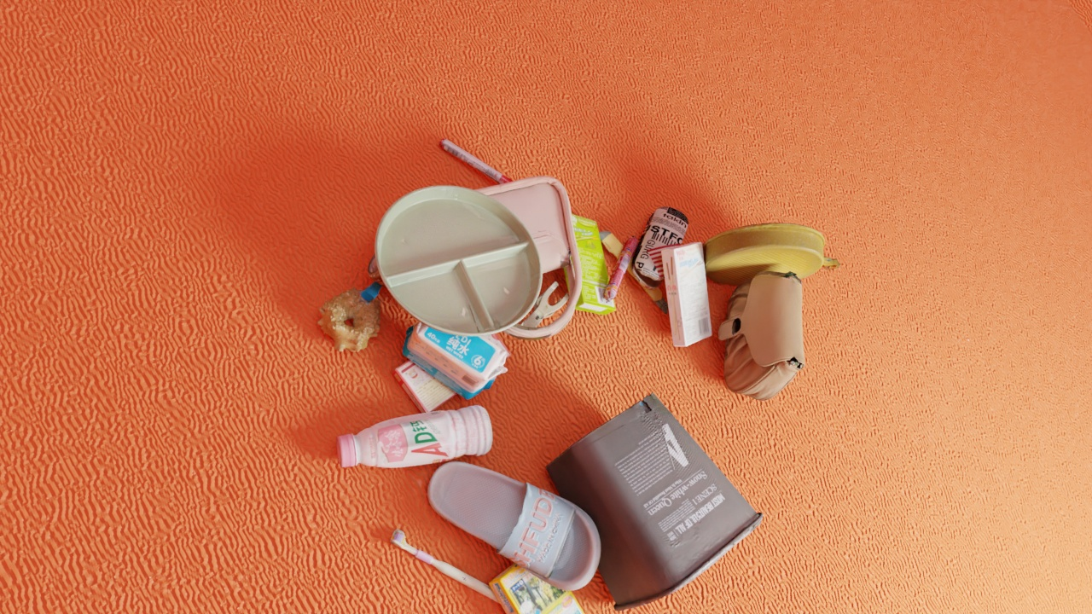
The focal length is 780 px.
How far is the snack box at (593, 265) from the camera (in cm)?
122.6
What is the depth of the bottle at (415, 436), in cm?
102.6
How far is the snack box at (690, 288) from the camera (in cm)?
125.3
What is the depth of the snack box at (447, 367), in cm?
110.1
